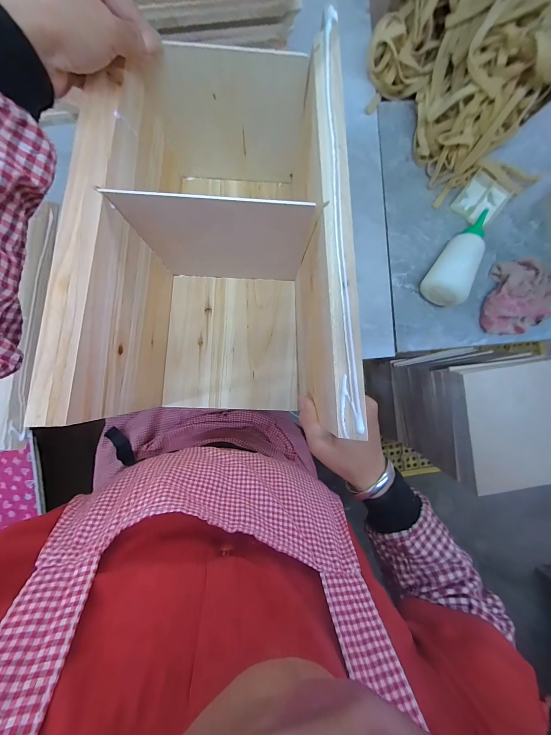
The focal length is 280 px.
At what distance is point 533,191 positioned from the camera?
1.494ft

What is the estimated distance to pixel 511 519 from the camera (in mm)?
1319

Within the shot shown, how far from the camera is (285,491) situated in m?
0.262

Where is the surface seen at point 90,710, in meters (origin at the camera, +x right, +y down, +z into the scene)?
(-0.079, 0.147, 0.117)

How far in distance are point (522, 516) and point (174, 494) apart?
174.1 centimetres

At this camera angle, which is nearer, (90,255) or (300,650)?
(300,650)

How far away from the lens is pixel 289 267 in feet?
1.381

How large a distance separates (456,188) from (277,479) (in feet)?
1.724

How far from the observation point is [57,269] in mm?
223

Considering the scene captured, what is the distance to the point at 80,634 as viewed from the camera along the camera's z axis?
0.138 meters

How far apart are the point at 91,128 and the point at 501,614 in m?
0.602

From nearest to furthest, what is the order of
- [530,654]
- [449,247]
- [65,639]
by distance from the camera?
[65,639] < [449,247] < [530,654]

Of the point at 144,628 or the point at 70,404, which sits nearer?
the point at 144,628

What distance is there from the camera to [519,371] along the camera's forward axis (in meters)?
0.413

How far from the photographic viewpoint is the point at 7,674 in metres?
0.120

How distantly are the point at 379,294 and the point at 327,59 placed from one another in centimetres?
28.1

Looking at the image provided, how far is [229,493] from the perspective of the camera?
236 mm

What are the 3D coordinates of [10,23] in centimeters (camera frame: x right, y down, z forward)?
(-16.3, -21.2, 18.0)

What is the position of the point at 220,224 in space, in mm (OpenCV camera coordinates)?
(-79, -205, 407)

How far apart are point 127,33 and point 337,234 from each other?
23.2 cm

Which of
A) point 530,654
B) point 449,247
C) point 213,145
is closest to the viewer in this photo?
point 213,145

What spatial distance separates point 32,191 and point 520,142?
672 millimetres
